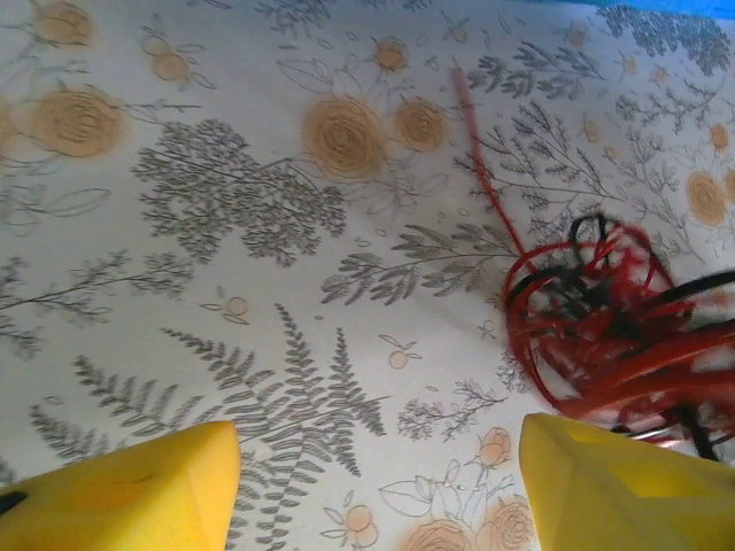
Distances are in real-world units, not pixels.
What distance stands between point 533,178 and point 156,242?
193mm

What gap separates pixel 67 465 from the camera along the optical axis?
5.85 inches

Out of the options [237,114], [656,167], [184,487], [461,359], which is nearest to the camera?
[184,487]

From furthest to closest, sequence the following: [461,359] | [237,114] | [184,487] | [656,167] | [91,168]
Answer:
[656,167] > [461,359] > [237,114] > [91,168] > [184,487]

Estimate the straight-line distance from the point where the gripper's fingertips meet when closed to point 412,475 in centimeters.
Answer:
11.4

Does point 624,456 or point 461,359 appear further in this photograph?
point 461,359

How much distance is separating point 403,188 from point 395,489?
0.135 meters

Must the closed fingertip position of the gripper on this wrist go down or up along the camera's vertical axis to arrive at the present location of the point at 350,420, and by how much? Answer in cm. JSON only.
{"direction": "down", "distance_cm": 2.6}

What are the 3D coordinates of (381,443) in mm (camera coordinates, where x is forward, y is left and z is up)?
(191, -4, -72)

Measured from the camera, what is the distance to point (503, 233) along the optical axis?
23.3cm

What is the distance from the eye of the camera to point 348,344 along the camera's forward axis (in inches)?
7.56

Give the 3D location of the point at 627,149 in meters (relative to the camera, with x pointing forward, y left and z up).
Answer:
(0.281, -0.162, 0.080)

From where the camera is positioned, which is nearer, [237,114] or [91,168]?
[91,168]

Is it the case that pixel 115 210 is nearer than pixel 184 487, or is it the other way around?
pixel 184 487

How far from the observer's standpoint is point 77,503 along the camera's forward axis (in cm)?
6.5

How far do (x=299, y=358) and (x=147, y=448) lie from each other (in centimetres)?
10.5

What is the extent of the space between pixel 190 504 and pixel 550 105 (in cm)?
27.0

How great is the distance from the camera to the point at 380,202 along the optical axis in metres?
0.209

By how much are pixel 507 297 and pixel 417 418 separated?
7.7 cm

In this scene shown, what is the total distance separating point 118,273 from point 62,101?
0.068 m

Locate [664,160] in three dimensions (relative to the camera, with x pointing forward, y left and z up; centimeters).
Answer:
(29.3, -19.4, 7.7)

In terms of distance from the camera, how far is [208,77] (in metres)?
0.187

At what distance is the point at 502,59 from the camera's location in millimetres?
253

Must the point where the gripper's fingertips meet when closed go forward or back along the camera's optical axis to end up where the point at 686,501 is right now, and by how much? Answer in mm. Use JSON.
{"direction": "back", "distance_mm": 34}

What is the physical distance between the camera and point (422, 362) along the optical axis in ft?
0.669

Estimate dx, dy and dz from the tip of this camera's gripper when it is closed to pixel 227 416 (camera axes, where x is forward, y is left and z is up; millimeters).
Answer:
(76, 56, -19)

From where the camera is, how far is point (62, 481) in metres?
0.068
